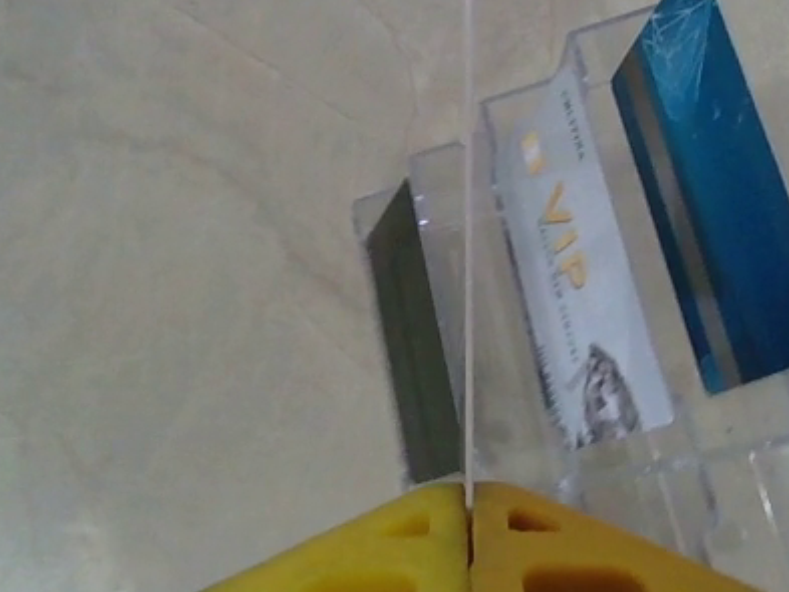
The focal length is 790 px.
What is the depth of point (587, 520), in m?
0.08
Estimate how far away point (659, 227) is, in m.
0.19
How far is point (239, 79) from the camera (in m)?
0.31
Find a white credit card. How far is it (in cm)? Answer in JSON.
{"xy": [597, 362], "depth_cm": 18.4}
